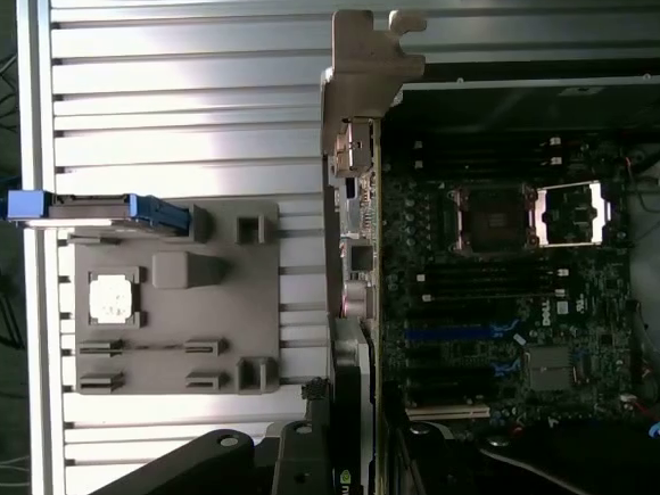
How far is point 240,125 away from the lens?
19.48 inches

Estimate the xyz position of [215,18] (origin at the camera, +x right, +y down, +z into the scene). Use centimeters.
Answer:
(-12.6, -25.3, 50.0)

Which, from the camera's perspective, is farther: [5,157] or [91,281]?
[5,157]

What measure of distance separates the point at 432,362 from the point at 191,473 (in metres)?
0.41

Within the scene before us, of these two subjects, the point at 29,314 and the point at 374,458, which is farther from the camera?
the point at 29,314

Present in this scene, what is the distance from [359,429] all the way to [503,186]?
0.40m

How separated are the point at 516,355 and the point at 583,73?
27.6 cm

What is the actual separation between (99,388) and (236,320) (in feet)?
0.50

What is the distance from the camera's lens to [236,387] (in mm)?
436

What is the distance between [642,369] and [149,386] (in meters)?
0.52

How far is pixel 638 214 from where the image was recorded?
1.590 feet

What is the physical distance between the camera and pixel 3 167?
134.7cm

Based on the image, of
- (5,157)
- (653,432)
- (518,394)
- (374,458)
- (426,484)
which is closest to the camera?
(426,484)

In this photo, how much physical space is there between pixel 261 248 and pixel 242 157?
0.334 feet

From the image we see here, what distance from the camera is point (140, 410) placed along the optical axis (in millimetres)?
479

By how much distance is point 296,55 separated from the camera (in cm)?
49.6

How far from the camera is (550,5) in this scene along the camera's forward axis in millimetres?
504

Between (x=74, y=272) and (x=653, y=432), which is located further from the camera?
(x=74, y=272)

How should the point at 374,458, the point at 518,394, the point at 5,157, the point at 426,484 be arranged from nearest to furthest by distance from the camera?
1. the point at 426,484
2. the point at 374,458
3. the point at 518,394
4. the point at 5,157

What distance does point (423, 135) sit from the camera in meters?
0.47

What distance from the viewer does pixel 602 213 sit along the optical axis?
42.2 centimetres

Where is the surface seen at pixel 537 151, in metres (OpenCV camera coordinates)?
(0.219, -0.101, 0.473)

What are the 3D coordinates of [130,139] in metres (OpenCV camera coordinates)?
(-0.220, -0.119, 0.494)
